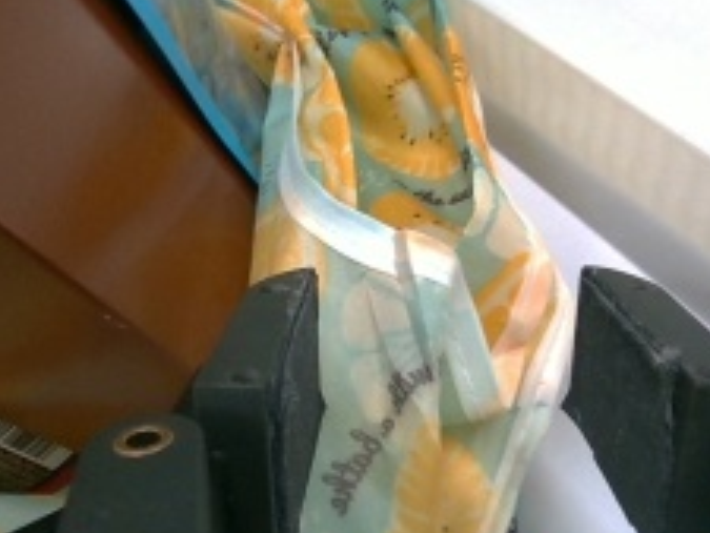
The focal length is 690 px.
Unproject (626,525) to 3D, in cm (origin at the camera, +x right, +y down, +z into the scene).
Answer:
(5.7, 5.4, 13.6)

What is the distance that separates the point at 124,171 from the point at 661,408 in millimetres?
86

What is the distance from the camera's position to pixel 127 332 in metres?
0.11

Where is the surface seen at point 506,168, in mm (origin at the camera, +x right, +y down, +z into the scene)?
(44, -28, 197)

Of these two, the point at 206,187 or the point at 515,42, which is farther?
the point at 515,42

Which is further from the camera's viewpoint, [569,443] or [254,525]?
[569,443]

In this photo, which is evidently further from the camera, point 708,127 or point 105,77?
point 708,127

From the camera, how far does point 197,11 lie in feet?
0.48

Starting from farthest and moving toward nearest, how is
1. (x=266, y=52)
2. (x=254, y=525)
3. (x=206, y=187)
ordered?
(x=266, y=52) → (x=206, y=187) → (x=254, y=525)

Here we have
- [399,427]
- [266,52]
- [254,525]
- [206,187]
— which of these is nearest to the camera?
[254,525]

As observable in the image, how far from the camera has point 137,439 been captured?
7.0cm

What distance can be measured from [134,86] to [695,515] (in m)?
0.11

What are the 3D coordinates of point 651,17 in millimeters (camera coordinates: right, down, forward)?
(93, -78, 211)

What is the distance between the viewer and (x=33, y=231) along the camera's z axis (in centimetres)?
9.0

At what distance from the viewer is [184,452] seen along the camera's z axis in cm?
6.7

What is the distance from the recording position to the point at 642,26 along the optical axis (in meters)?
0.21

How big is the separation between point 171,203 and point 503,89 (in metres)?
0.11

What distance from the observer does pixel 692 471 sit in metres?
0.07

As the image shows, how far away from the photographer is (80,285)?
0.318 ft

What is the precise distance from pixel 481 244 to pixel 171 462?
8.7 centimetres

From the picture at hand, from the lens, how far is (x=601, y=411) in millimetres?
90

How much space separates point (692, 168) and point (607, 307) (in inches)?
2.91

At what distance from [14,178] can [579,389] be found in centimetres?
8.2
